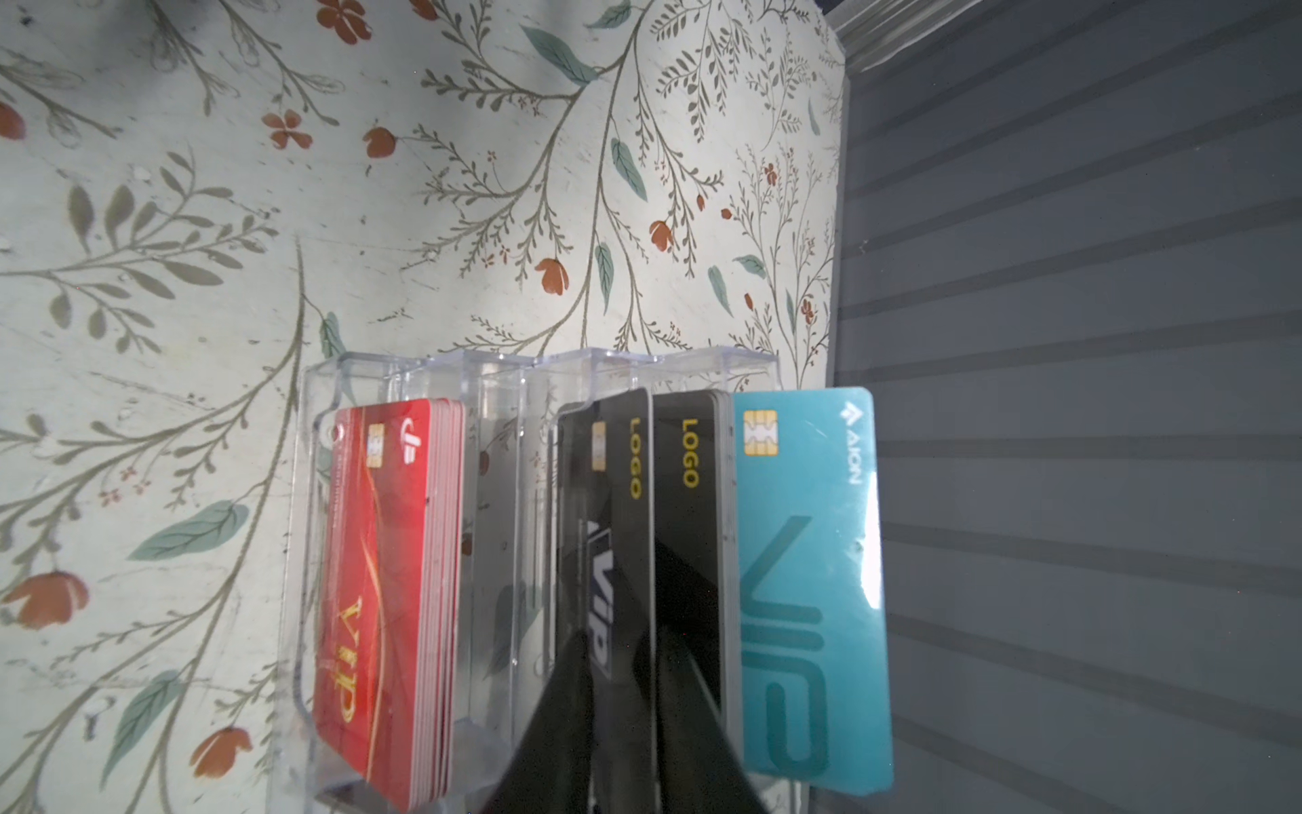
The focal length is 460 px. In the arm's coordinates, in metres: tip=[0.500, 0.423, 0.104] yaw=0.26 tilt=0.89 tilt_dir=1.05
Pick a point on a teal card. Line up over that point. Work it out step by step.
Teal card: at (816, 693)
Spot straight below the gripper: (622, 658)
Gap right in the picture: about 0.046 m
Gap up in the picture: about -0.014 m
Picture right, in the arm's axes = (cos(yaw), sin(yaw)) = (cos(0.26), sin(0.26)) = (0.966, 0.257)
Picture up, in the arm's axes = (-sin(yaw), cos(yaw)) = (-0.257, 0.966)
Move = gap right * picture right + gap up * picture up = 0.046 * (0.966, 0.257) + (-0.014) * (-0.257, 0.966) = (0.048, -0.002) m
New position = tip + move = (0.500, 0.423) + (0.048, -0.002) = (0.548, 0.421) m
Distance to move = sqrt(0.048^2 + (-0.002)^2) = 0.048 m
Lined up already (within 0.02 m)? 0.048 >= 0.02, so no
